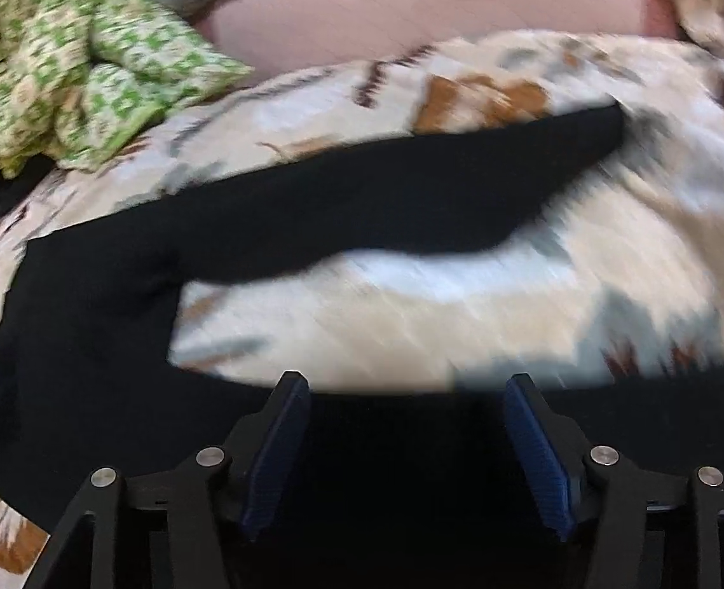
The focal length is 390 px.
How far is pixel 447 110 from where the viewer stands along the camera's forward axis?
299mm

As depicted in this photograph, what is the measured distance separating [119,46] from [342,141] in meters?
0.417

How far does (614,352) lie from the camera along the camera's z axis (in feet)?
0.492

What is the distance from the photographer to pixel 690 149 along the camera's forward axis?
0.540 ft

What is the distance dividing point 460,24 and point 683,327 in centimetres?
45.3

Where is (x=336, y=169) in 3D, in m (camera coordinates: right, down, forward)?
(-0.017, -0.079, 0.240)

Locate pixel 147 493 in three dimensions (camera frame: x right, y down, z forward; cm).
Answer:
(-4.6, 4.2, 6.6)

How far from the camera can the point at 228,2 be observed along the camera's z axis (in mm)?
440

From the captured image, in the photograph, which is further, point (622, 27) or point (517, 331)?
point (622, 27)

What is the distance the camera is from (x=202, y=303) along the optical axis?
0.236 meters

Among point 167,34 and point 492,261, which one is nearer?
point 492,261

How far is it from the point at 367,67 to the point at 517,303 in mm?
349

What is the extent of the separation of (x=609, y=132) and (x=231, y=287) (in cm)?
26.3

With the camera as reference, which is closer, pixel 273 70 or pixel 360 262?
pixel 360 262

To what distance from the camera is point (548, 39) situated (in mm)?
348

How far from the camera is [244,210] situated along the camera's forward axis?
244 millimetres

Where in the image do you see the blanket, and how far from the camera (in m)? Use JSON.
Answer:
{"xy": [521, 298], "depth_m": 0.181}

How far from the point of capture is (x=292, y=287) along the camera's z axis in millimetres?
223

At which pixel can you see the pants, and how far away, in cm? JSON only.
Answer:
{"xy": [330, 195], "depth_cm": 23.5}
